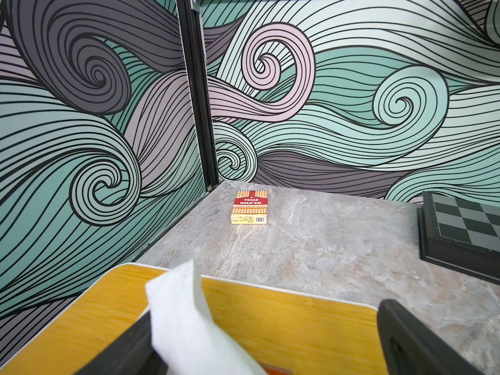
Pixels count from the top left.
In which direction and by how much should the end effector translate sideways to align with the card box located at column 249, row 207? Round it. Left 5 centimetres.
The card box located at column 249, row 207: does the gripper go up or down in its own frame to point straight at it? Down.
